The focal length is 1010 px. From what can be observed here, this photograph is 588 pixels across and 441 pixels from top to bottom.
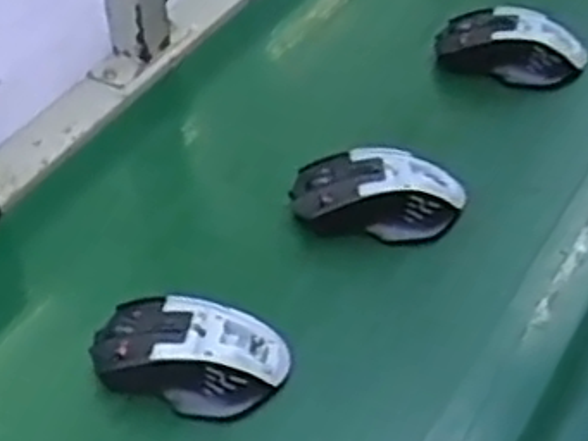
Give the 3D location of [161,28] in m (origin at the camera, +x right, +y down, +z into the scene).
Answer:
(-0.111, -0.161, 0.840)

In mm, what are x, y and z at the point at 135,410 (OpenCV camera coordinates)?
(-94, 113, 590)

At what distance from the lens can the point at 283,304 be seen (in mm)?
641

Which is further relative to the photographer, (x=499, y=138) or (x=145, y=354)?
(x=499, y=138)

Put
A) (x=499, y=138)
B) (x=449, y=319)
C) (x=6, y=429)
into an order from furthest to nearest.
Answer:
1. (x=499, y=138)
2. (x=449, y=319)
3. (x=6, y=429)

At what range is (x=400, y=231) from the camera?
68.7 cm

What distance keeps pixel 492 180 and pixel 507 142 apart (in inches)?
5.16

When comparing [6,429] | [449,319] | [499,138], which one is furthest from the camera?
[499,138]

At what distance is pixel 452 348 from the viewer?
2.080ft

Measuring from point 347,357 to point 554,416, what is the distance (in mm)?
125

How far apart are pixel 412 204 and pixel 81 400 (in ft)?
0.836

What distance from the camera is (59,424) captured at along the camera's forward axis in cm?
58.6

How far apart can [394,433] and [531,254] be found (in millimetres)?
174

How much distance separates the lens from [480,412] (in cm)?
60.2

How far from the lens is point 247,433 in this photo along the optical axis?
1.912ft

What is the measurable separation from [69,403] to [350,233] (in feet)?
0.721

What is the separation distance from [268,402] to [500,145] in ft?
1.199

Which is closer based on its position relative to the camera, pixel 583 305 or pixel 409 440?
pixel 409 440

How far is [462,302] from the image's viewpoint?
662 millimetres

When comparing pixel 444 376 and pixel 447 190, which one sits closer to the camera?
pixel 444 376

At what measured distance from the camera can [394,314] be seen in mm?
650

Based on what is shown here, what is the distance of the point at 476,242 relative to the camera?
0.695 m

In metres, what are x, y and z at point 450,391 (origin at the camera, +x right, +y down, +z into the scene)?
(0.094, 0.103, 0.615)
